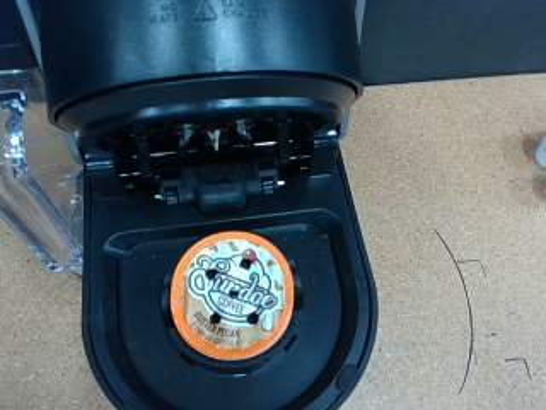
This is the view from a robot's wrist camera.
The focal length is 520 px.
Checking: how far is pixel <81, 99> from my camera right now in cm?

14.5

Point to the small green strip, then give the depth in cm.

No small green strip in this image.

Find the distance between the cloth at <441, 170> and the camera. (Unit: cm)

No cloth in this image.

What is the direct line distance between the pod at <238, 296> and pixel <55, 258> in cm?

17.2

